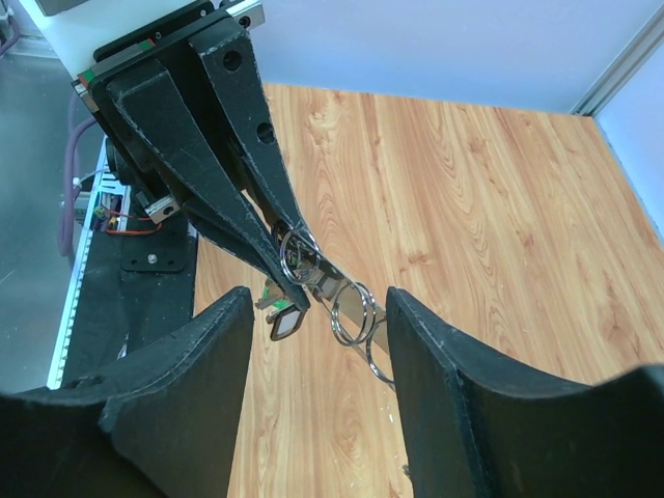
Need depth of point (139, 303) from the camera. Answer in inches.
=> 18.8
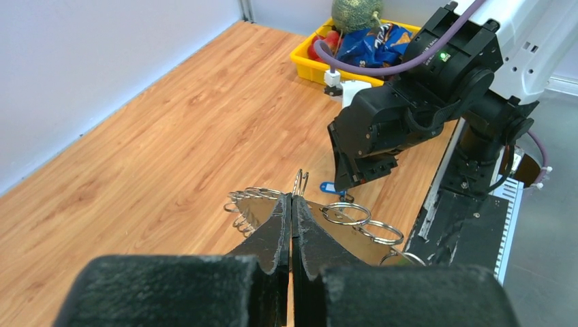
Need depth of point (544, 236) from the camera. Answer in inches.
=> 16.9
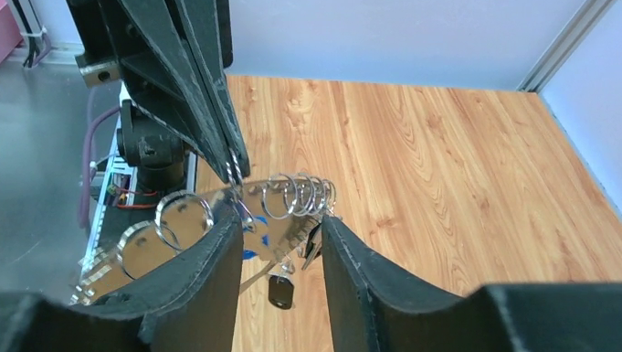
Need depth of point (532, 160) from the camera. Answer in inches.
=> 29.1
